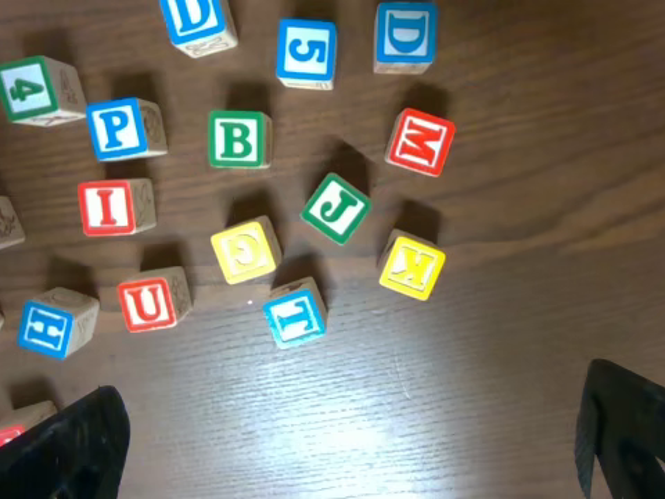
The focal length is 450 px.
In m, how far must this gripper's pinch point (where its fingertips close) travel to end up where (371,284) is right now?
0.20

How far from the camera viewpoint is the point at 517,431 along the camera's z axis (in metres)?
0.31

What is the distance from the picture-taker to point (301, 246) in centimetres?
28.7

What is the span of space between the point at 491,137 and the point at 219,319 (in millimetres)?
207

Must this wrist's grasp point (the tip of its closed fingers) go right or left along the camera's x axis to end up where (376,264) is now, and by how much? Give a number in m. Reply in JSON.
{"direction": "right", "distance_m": 0.027}

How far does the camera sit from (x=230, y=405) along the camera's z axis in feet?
1.01

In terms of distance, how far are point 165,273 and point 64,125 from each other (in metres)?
0.11

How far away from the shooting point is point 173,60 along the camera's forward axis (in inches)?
10.57

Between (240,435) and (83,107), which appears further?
(240,435)

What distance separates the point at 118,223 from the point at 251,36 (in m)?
0.13

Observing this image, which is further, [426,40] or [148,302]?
[148,302]

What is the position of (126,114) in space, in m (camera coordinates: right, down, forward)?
(-0.112, -0.074, 0.245)

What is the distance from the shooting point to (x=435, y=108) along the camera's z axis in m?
0.27

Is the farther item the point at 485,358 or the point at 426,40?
the point at 485,358

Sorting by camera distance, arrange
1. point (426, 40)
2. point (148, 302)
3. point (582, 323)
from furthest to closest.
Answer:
point (582, 323), point (148, 302), point (426, 40)

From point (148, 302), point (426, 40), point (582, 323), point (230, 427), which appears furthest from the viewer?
point (230, 427)

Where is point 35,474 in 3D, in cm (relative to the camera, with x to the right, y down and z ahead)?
(-4.6, 3.5, 7.0)

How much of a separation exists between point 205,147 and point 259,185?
0.131 feet

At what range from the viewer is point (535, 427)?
306mm

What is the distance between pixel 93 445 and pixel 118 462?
12 mm

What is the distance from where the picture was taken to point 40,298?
0.27 metres

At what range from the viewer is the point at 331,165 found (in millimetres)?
277

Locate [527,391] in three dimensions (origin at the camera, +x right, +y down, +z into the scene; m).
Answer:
(0.132, 0.096, 0.301)

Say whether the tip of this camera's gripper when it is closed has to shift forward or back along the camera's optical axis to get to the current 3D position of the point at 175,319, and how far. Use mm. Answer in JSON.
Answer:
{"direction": "forward", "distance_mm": 172}

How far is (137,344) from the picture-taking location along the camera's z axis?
0.30 m

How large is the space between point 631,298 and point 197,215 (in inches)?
11.19

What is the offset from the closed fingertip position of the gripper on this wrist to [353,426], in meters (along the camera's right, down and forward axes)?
(0.014, 0.087, 0.215)
